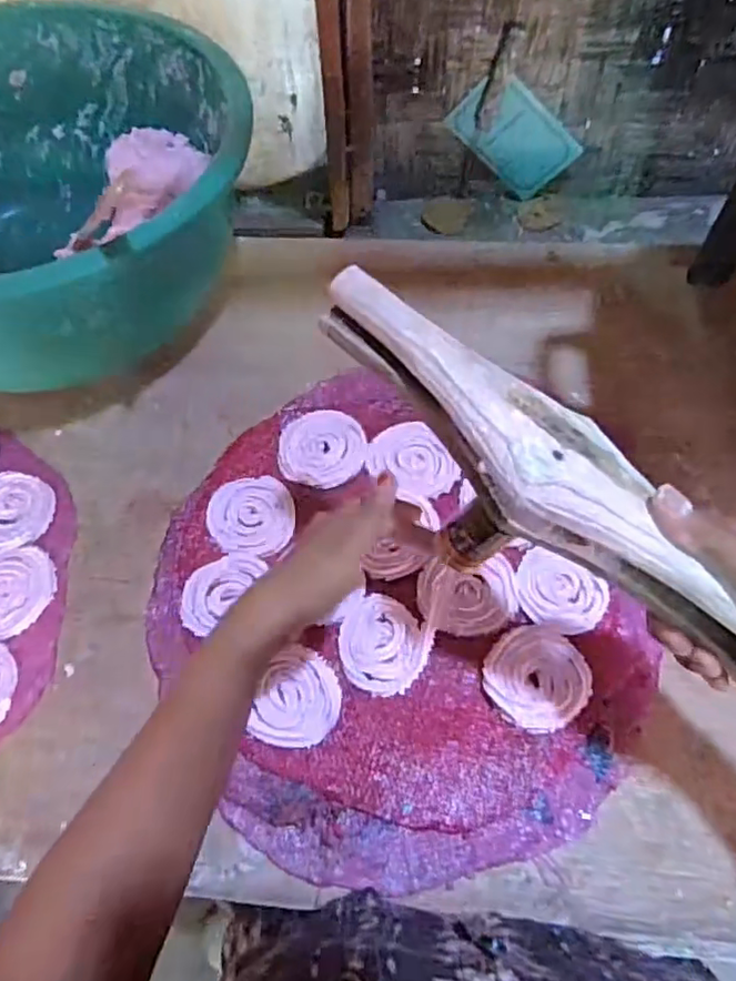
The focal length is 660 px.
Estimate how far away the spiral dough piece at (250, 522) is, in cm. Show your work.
Opposite edges: (205, 517), (295, 517)
Actual size ~ 7.8 cm
Size in pixels = 295 - 205 = 90 px
Distance = focal length * actual size / size in pixels = 660 * 7.8 / 90 = 57.2 cm
